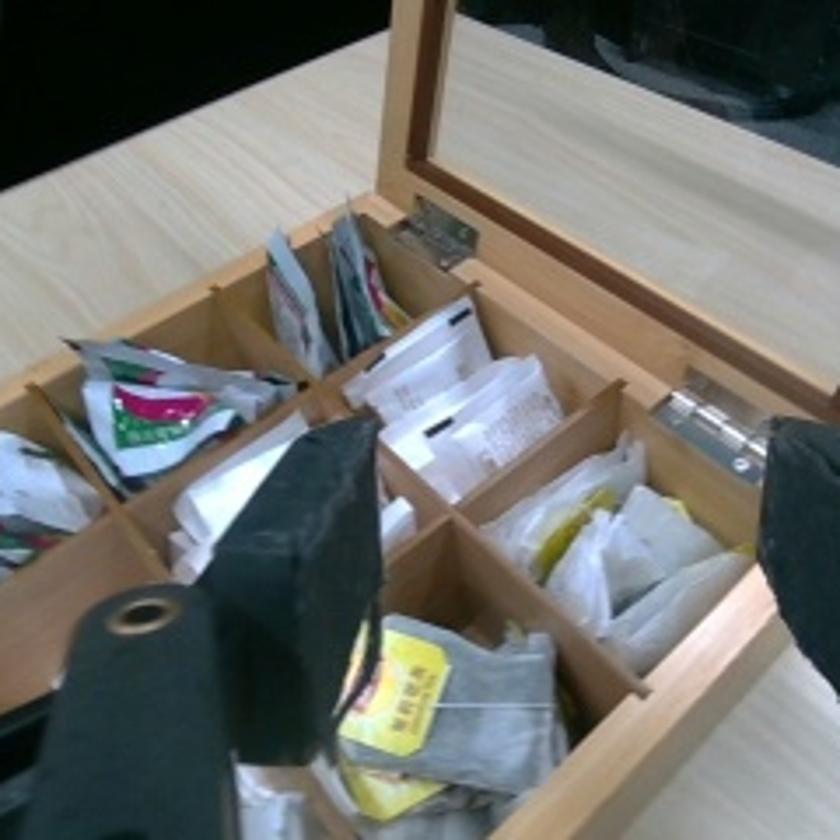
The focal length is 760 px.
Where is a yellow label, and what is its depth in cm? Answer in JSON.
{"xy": [390, 715], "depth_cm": 19.1}
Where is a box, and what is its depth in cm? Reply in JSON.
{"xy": [659, 376], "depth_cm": 24.1}
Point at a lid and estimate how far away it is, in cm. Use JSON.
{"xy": [838, 292], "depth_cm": 20.4}
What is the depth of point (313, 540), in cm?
7.2
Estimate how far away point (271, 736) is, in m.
0.072
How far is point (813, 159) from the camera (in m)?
0.200
